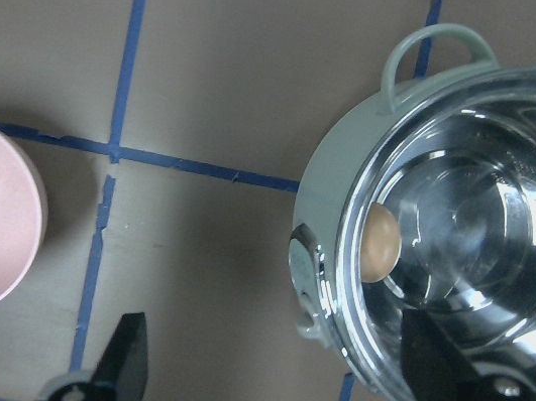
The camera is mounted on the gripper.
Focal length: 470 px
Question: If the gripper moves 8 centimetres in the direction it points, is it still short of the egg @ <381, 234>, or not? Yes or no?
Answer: yes

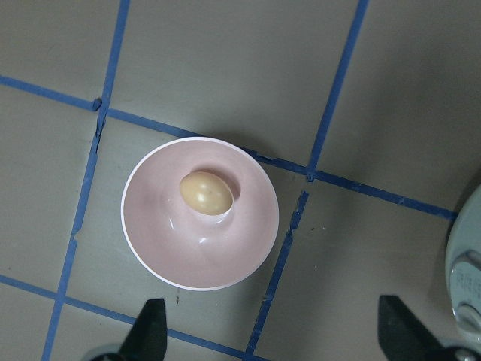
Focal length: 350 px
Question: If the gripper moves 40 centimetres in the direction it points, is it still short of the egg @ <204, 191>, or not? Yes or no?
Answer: no

